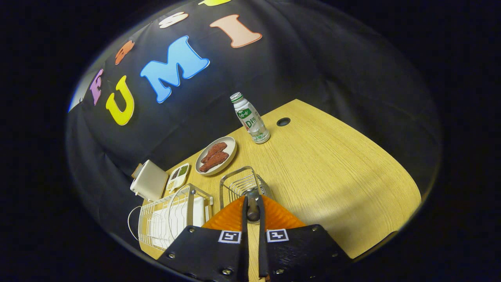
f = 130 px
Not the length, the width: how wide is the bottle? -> 5.8cm
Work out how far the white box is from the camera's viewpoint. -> 43.4cm
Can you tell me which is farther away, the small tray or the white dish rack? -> the small tray
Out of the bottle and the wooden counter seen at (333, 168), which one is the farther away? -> the bottle
